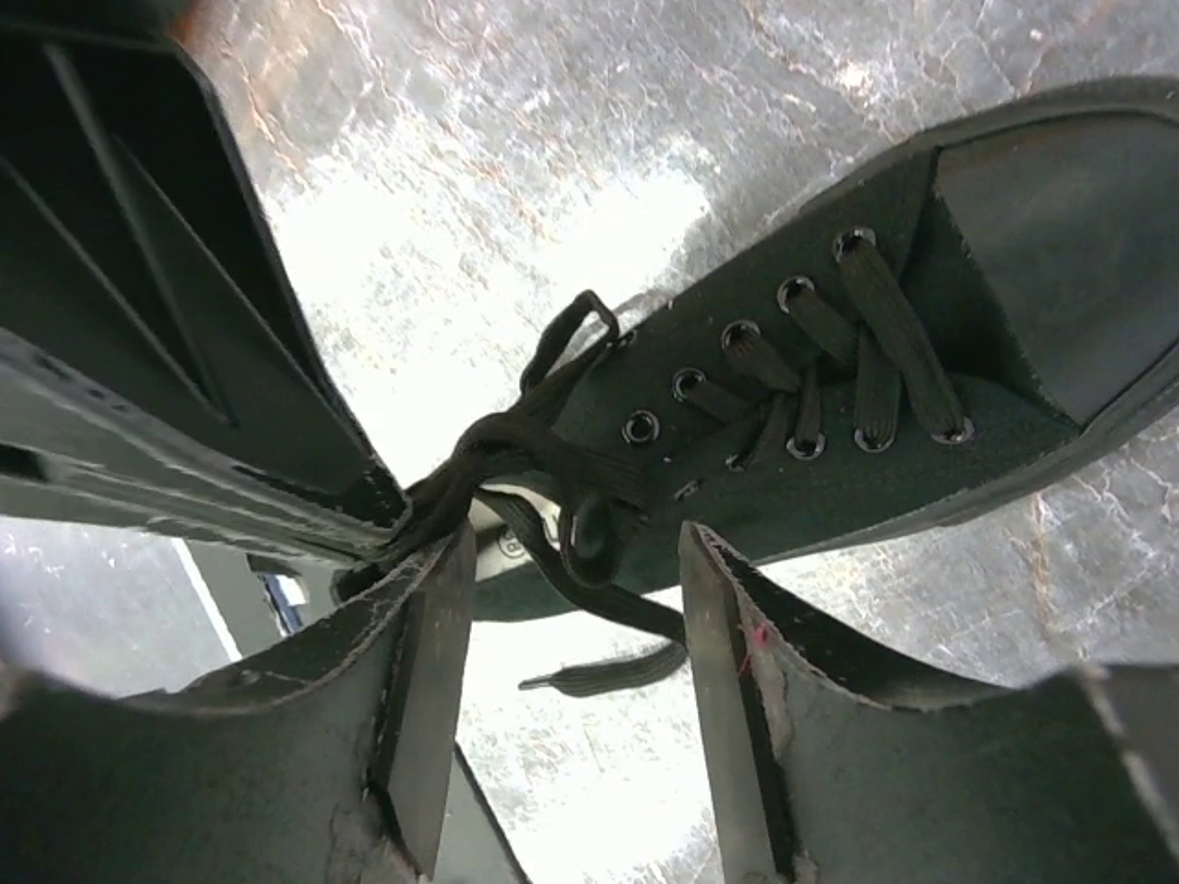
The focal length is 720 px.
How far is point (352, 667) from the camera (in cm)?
7.9
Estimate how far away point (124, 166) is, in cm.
9.4
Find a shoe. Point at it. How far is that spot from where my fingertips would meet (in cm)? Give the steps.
Where the fingertips would meet: at (577, 544), depth: about 14.9 cm
Shoe: at (955, 330), depth: about 15.2 cm
Forward = object depth - fingertip depth = 15.2 - 14.9 = 0.3 cm
Right of the fingertips: about 8.0 cm
Down from the fingertips: about -4.5 cm
Total distance = sqrt(forward^2 + right^2 + down^2) = sqrt(0.3^2 + 8.0^2 + (-4.5)^2) = 9.2 cm
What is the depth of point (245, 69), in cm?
30.1
